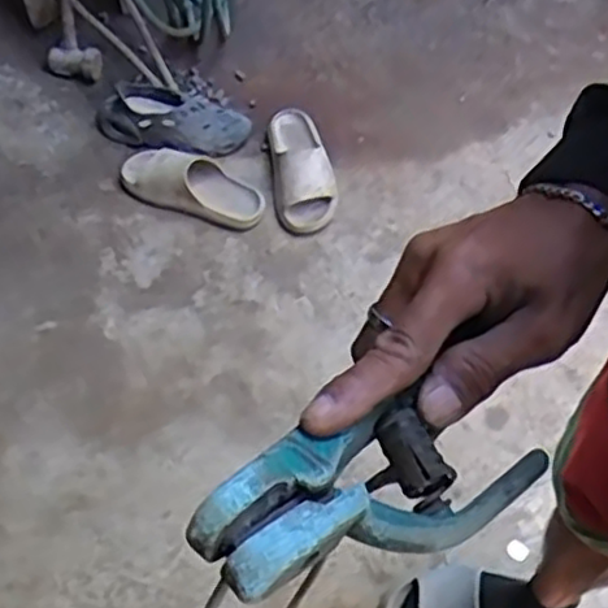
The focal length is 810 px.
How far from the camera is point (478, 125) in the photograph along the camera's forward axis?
5.968 ft

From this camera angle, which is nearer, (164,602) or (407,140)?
(164,602)

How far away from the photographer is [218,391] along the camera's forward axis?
4.653 feet

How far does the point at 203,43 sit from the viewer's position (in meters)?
1.94

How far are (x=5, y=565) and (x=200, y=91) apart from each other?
108.5 centimetres

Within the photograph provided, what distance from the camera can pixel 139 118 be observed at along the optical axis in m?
1.70

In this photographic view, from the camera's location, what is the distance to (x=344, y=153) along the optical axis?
1.74 meters

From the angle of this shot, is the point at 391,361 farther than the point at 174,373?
No

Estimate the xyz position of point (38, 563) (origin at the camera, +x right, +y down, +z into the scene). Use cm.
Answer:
(-40.2, 39.2, 126.4)

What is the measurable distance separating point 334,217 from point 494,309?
4.325ft

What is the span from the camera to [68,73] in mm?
1816

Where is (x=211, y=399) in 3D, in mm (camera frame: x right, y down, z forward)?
(-158, 162, 1404)

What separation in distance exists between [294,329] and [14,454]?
0.52m

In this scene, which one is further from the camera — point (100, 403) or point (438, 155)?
point (438, 155)

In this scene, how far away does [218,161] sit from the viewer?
5.501ft

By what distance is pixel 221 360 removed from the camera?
4.799 feet

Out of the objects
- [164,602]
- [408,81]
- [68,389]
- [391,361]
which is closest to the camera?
[391,361]

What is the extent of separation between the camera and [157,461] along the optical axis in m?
1.36

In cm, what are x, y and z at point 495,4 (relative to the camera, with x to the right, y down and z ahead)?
(49.3, -77.0, 204.4)

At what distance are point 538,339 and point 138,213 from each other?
1.38 m

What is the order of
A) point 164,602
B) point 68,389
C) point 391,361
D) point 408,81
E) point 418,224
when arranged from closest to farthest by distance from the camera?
1. point 391,361
2. point 164,602
3. point 68,389
4. point 418,224
5. point 408,81

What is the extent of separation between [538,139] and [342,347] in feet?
2.37

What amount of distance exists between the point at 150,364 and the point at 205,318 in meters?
0.13
